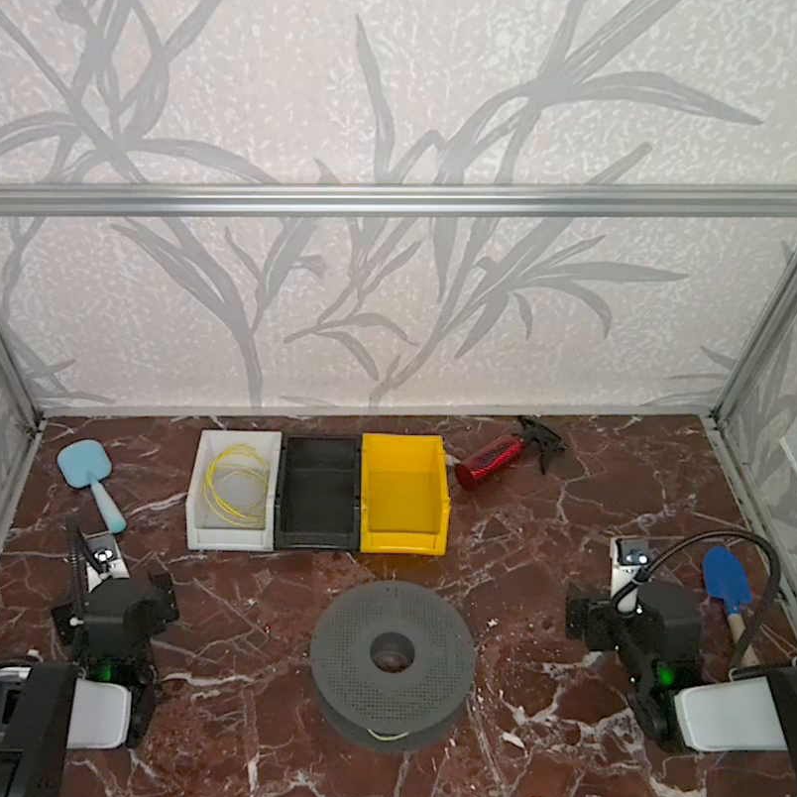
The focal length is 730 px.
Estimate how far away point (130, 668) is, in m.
0.74
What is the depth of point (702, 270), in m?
1.08
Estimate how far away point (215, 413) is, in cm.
125.4
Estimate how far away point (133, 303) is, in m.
1.11
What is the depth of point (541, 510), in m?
1.12
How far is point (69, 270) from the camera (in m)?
1.06
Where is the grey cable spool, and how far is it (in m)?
(394, 662), 0.948 m
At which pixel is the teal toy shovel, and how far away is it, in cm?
(84, 462), 115.8 cm
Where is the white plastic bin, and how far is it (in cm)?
(231, 492), 109.1 cm
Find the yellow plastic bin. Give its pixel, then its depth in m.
(405, 509), 1.075 m
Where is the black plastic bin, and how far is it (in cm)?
(317, 477), 117.1 cm
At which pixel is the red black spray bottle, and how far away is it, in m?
(527, 434), 1.174 m
